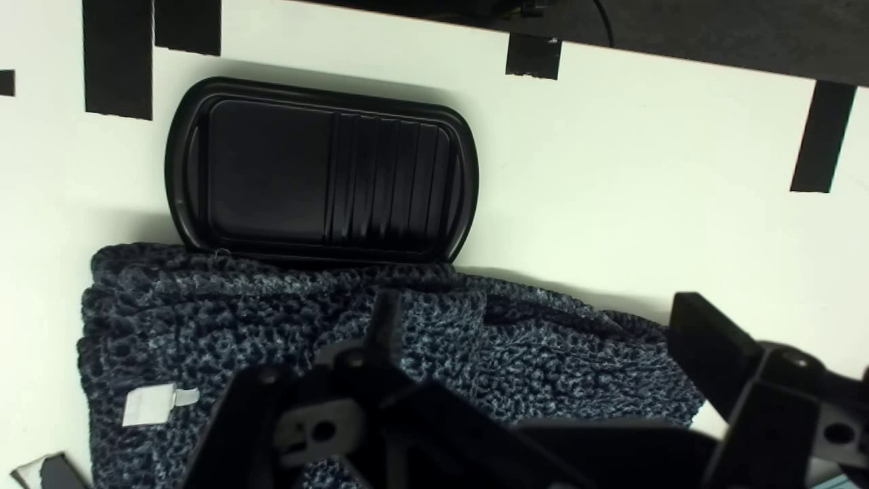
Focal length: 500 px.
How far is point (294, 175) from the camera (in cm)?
44.1
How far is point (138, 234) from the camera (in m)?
0.437
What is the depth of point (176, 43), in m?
0.402
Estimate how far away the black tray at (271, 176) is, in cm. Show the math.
Actual size ≈ 26.5 cm
Edge pixels: (165, 158), (477, 198)
Apparent size = sqrt((477 - 165)^2 + (198 - 158)^2) = 315 px
Distance from the camera = focal length * actual size / apparent size = 500 * 26.5 / 315 = 42.1 cm
